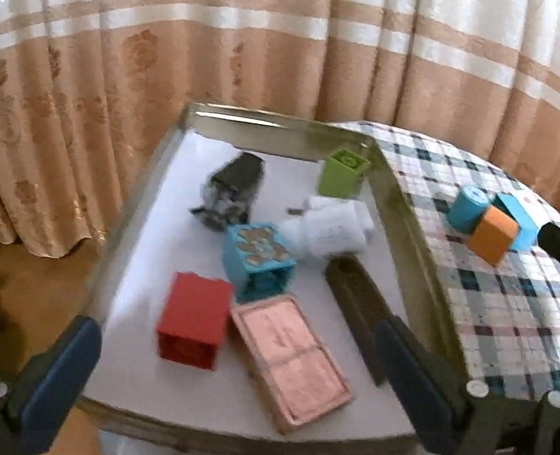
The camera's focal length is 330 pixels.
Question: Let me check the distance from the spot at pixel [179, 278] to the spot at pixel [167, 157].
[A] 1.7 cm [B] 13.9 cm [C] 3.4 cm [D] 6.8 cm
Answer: B

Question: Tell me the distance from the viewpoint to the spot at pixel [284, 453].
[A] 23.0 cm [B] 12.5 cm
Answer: B

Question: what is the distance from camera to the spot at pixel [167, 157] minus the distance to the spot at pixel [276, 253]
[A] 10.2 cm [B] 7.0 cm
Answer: B

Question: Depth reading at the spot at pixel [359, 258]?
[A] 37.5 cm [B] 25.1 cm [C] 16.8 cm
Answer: B

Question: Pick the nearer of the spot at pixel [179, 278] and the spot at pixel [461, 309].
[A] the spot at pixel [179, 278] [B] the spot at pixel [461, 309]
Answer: A

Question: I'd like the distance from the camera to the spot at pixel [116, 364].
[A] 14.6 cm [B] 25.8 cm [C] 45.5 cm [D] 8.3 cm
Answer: A

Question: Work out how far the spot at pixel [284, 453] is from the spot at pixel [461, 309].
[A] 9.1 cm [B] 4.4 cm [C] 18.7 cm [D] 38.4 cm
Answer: C

